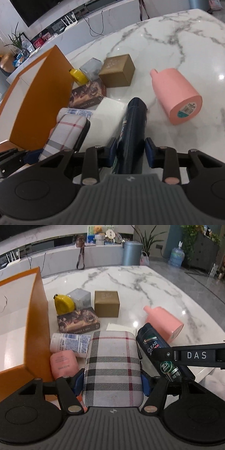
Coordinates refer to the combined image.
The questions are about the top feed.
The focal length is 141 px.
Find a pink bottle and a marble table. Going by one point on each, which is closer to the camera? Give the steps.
Pink bottle: pixel (176, 97), depth ~ 17.4 cm
Marble table: pixel (218, 56), depth ~ 25.8 cm
Comparison: 17.4 < 25.8
Closer to the camera: pink bottle
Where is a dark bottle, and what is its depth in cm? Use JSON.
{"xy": [133, 131], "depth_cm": 14.2}
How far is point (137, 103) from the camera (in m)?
0.173
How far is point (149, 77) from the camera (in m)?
0.290
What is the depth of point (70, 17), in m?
1.462
